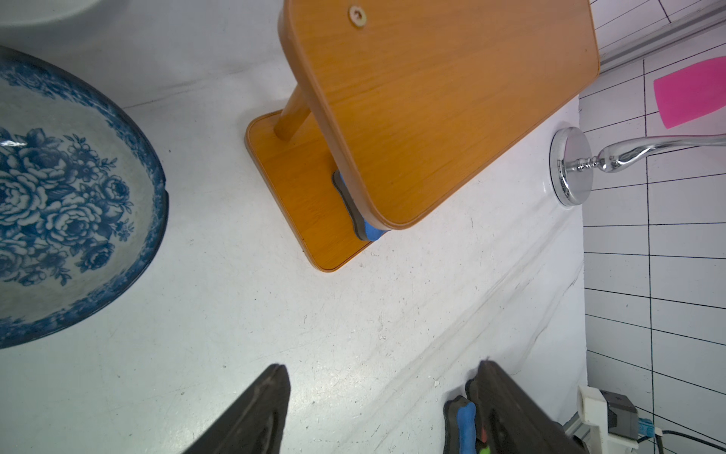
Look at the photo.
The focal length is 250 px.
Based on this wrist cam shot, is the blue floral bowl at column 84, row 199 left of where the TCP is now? yes
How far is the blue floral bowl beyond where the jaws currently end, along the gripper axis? 3.1 in
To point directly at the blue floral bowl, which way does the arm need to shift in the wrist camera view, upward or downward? up
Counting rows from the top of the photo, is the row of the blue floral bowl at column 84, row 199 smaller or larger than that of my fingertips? smaller
